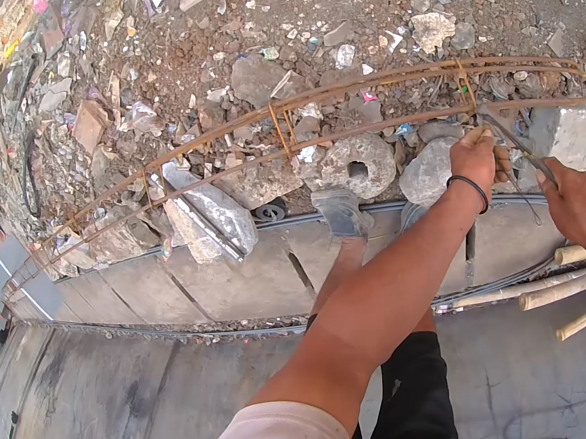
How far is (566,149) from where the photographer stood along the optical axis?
366mm

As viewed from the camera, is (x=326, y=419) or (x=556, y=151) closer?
(x=326, y=419)

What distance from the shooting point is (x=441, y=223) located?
27.0cm

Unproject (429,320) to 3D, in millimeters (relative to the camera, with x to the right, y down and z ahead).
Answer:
(315, 234, 563)

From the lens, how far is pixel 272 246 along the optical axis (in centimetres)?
95.5

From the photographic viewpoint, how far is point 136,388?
1.459 metres

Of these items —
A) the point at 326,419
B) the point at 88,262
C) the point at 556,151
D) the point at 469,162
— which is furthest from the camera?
the point at 88,262

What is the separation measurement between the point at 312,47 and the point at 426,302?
1.372 ft

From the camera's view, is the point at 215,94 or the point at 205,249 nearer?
the point at 215,94

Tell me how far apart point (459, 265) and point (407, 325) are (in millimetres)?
722

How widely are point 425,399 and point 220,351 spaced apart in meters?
1.345

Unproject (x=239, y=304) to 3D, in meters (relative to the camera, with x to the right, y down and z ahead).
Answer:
(-0.253, 0.386, 1.229)

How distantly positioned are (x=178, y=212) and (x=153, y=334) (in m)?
1.494

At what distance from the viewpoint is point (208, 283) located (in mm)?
1141

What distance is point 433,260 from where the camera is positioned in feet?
0.859

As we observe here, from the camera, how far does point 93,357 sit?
1.991 m

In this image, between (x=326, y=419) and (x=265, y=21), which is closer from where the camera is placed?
(x=326, y=419)

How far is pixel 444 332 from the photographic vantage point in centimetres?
98.5

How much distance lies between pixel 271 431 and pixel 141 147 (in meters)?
0.731

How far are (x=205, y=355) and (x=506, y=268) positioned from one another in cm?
164.6

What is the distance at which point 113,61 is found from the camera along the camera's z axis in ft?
1.645

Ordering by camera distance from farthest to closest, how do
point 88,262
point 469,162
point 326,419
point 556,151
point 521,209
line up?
point 88,262 > point 521,209 > point 556,151 > point 469,162 > point 326,419

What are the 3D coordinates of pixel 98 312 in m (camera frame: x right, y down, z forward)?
(-1.629, 0.701, 1.795)
